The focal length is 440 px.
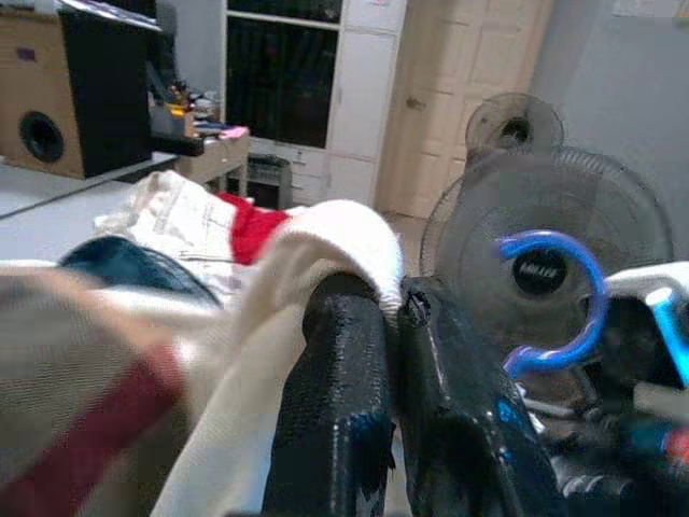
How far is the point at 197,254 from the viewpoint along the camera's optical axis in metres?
0.515

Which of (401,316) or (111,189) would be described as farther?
(111,189)

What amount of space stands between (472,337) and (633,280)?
138 mm

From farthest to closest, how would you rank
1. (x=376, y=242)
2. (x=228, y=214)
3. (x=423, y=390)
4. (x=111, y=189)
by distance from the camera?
(x=111, y=189)
(x=228, y=214)
(x=376, y=242)
(x=423, y=390)

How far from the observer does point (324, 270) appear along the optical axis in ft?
0.313

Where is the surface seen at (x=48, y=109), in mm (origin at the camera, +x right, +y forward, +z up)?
(-629, 915, 324)

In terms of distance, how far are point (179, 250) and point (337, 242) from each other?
46.4cm

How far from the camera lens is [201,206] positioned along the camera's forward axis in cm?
57.7

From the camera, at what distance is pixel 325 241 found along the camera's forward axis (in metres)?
0.093

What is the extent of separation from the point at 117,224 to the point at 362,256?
0.556 metres

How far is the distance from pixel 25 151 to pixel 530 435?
120.5 centimetres

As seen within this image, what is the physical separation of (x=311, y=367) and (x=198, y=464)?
0.053m

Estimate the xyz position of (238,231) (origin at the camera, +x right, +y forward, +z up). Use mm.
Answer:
(-173, 688, 50)

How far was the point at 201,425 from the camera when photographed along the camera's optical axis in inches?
4.10

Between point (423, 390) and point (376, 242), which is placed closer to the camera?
point (423, 390)

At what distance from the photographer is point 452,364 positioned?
2.60 inches

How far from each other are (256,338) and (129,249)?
0.421 metres

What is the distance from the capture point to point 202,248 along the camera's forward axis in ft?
1.730

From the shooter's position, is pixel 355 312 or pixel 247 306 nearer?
pixel 355 312

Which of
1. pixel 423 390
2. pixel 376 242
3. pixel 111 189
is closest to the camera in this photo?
pixel 423 390

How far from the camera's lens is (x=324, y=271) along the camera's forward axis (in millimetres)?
95

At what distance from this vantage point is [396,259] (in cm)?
9.4

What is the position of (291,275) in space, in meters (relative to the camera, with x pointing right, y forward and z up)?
(-0.014, 0.103, -0.003)
